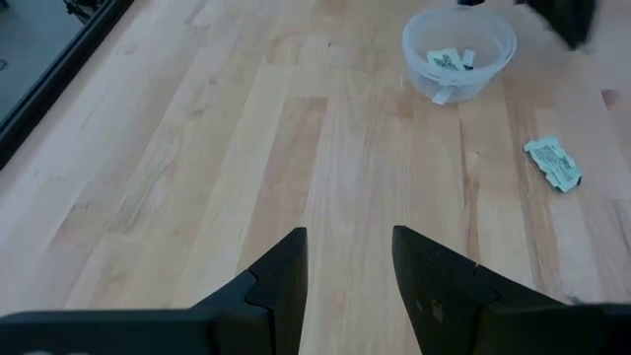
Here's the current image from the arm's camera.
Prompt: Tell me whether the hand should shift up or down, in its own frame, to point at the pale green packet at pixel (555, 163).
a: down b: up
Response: a: down

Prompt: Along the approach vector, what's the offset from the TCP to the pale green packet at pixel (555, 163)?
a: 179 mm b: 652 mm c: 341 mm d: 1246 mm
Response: a: 179 mm

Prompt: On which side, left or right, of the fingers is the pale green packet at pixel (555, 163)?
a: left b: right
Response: b: right

